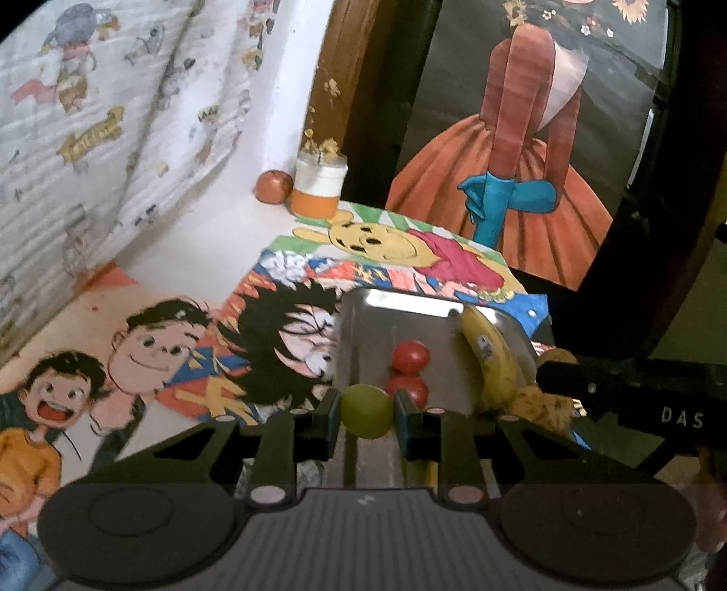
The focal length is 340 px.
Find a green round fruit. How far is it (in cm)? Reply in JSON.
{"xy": [367, 409], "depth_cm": 14.0}
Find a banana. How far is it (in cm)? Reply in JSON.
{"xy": [498, 364], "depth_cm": 27.3}
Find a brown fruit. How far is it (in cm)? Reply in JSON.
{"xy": [273, 185], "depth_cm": 53.0}
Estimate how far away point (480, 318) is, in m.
0.327
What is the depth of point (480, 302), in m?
0.396
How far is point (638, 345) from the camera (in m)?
0.681
